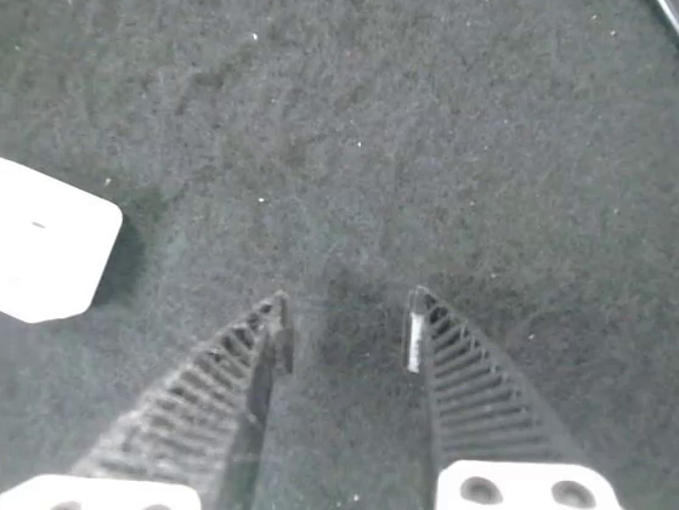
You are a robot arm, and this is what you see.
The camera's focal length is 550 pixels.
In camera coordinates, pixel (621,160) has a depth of 12.8 centimetres.
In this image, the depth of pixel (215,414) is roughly 9.1 centimetres.
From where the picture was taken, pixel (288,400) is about 13.5 centimetres away.
